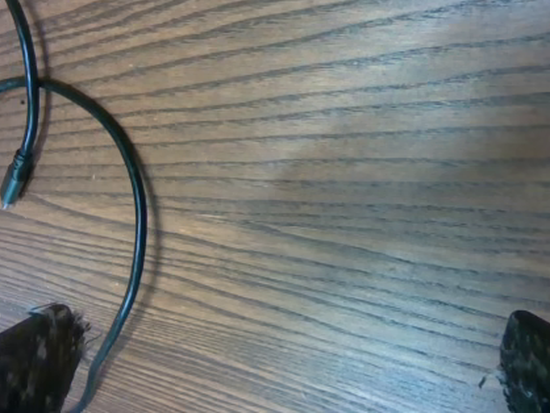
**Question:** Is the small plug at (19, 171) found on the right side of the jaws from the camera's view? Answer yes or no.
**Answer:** no

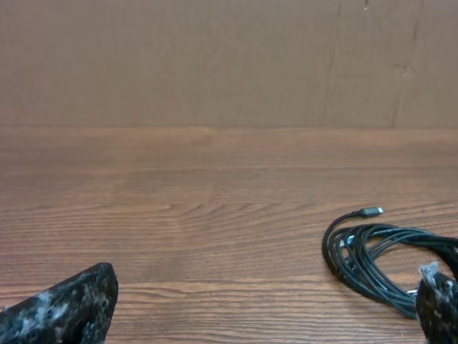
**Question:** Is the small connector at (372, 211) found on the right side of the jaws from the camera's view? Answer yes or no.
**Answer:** yes

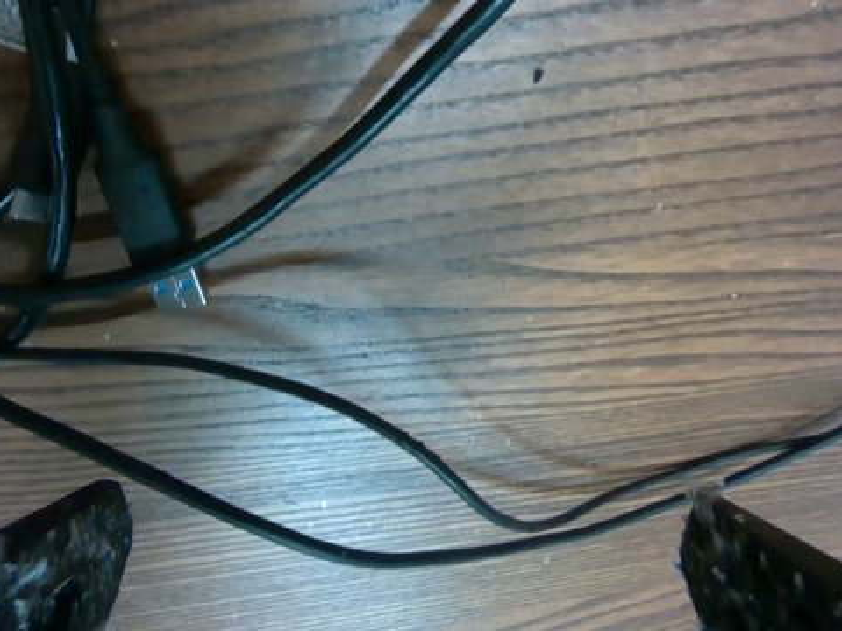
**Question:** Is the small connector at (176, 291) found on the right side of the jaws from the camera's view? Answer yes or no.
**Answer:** no

